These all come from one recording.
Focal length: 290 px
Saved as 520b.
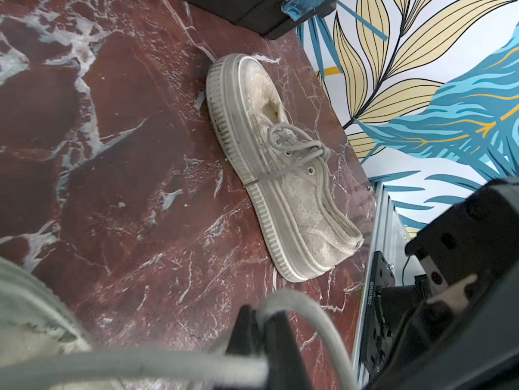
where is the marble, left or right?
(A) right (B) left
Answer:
(B)
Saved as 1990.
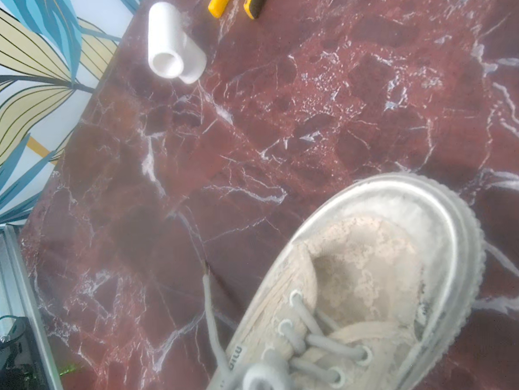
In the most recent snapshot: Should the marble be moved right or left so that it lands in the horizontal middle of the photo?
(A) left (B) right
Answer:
(A)
